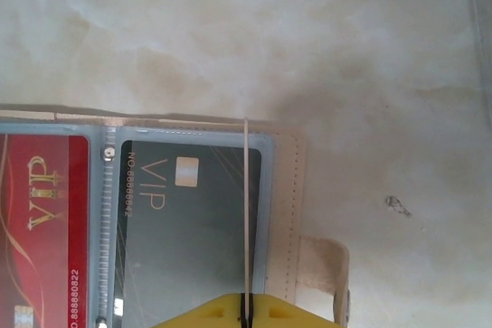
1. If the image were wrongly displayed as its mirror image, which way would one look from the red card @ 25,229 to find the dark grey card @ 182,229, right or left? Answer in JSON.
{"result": "left"}
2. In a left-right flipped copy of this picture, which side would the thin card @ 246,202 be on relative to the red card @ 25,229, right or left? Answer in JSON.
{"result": "left"}
